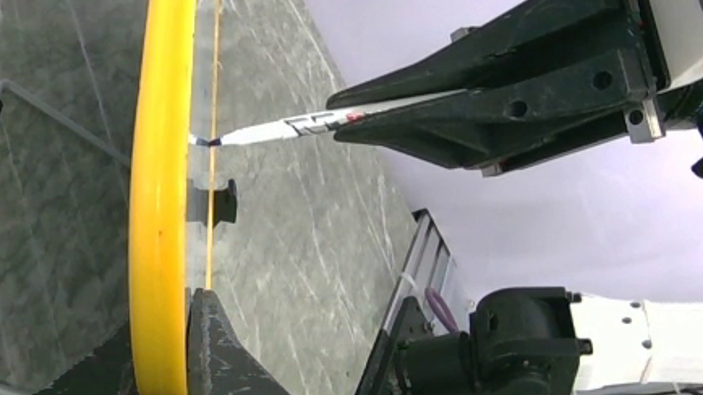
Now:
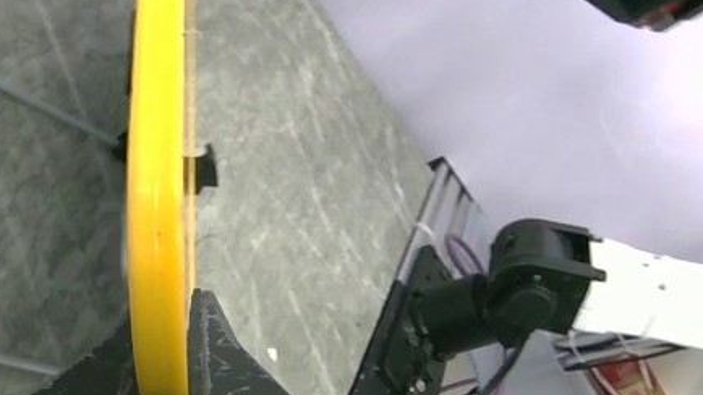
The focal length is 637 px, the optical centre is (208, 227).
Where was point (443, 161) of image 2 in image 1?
[425, 212]
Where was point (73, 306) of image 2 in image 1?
[89, 338]
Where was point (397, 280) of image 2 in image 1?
[383, 330]
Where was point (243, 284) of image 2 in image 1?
[247, 325]
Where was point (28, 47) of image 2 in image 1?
[60, 60]
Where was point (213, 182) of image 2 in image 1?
[230, 219]
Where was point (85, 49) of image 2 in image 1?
[114, 68]
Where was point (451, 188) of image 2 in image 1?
[431, 240]
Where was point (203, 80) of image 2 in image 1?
[221, 111]
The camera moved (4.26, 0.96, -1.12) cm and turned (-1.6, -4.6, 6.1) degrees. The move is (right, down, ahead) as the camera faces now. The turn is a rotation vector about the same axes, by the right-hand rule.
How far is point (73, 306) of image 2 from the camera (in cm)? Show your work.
Match in image 1: (89, 338)
Lens distortion: small
Corrected for the turn = (89, 338) rotated by (1.6, 4.6, -6.1) degrees = (153, 328)
Shift in x = 153 − 73 = 80 px
Pixels from centre = 153 − 208 = -55 px
Depth = (focal length × move right − pixels from centre × move ahead) ÷ shift = (637 × 4.26 − (-55) × (-1.12)) ÷ 80 = (2713.62 − 61.6) ÷ 80 = 2652.02 ÷ 80 = 33.2 cm
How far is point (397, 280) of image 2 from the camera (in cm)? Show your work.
Match in image 1: (383, 330)
Lens distortion: small
Corrected for the turn = (383, 330) rotated by (1.6, 4.6, -6.1) degrees = (448, 292)
Shift in x = 448 − 397 = 51 px
Pixels from centre = 448 − 208 = 240 px
Depth = (focal length × move right − pixels from centre × move ahead) ÷ shift = (637 × 4.26 − 240 × (-1.12)) ÷ 51 = (2713.62 − (-268.8)) ÷ 51 = 2982.42 ÷ 51 = 58.5 cm
